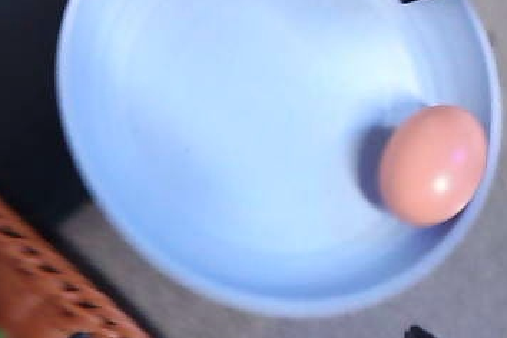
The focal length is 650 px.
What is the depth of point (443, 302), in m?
0.375
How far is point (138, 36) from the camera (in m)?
0.312
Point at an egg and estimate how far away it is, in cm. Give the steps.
Position in the image: (434, 155)
Opposite edges: (398, 217), (468, 112)
Apparent size = sqrt((468 - 398)**2 + (217 - 112)**2) = 126 px
Physical size ~ 5.7 cm
Distance from the camera = focal length * physical size / apparent size = 650 * 5.7 / 126 = 29.4 cm
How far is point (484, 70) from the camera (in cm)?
31.7
